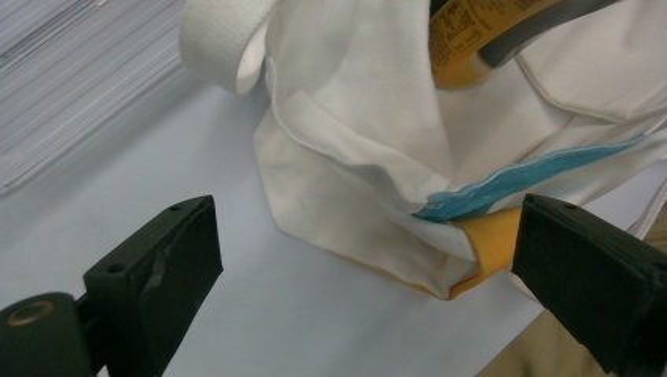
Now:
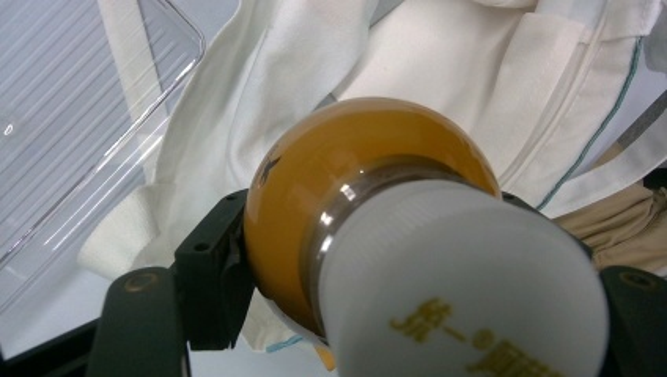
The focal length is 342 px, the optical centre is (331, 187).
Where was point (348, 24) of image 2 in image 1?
out of view
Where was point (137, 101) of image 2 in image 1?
out of view
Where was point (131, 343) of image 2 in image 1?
on the gripper
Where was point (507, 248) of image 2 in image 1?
out of view
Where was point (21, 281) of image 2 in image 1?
[59, 145]
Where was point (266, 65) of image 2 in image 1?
out of view
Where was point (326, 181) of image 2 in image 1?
moved
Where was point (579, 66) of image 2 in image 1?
out of view
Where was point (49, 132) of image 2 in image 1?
out of view
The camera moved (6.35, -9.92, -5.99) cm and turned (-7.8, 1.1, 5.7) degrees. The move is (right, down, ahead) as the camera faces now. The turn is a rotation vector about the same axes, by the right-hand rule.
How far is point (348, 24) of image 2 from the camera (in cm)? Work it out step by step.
In image 1: out of view, so can't triangulate
Depth ~ 18.5 cm
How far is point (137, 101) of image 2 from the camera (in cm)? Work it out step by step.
In image 1: out of view, so can't triangulate
Depth ~ 23.1 cm
